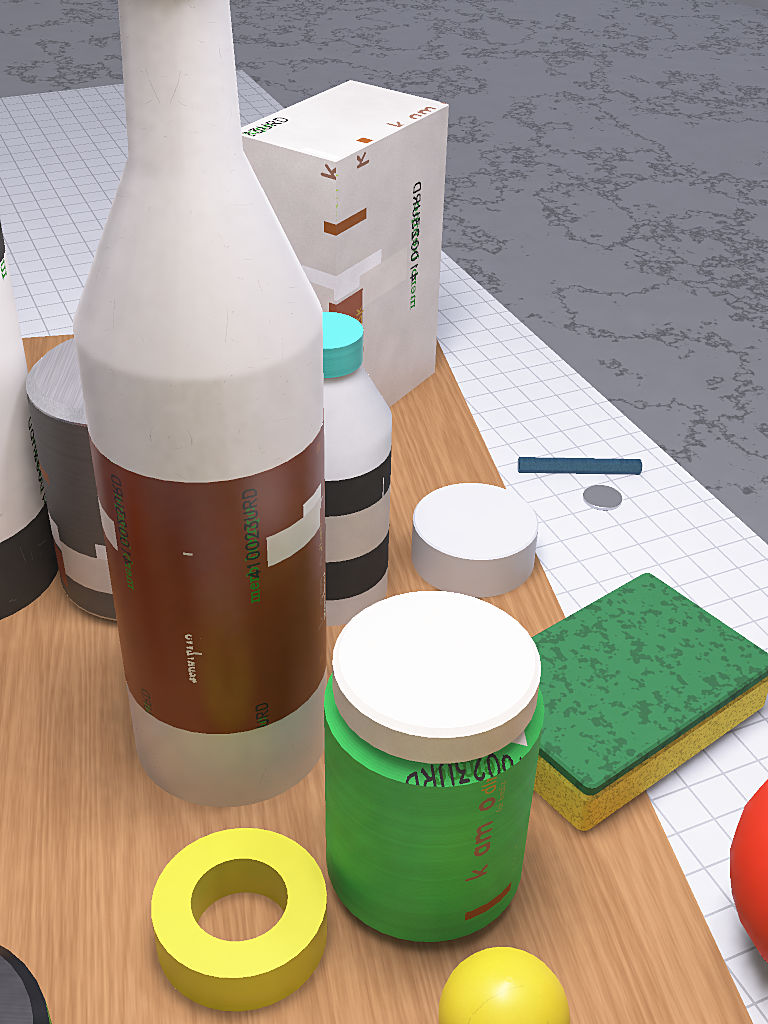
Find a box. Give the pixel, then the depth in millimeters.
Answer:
[364, 215], 587 millimeters

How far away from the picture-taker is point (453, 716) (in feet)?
1.16

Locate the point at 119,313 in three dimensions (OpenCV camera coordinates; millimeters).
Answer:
(-75, -56, 343)

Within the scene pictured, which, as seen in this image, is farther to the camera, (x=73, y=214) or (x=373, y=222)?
(x=73, y=214)

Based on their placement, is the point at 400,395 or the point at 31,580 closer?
the point at 31,580

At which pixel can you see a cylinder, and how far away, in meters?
(474, 539), 0.549 meters

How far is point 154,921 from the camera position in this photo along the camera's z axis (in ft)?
1.29

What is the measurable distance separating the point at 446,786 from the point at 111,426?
146 mm

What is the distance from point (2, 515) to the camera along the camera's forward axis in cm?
50.9

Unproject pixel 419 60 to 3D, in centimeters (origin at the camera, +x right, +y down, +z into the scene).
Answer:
(9.5, -120.8, 324.6)

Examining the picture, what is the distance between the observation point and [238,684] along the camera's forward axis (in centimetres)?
41.7

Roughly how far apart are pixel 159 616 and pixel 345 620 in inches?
5.78

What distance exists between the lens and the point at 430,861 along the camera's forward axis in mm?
378

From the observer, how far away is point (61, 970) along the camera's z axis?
400 millimetres

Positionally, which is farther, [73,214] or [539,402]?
[73,214]

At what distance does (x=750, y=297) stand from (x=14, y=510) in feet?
6.21

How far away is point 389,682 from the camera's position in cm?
36.3

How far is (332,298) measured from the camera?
594mm

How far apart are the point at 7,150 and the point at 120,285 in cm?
71.7
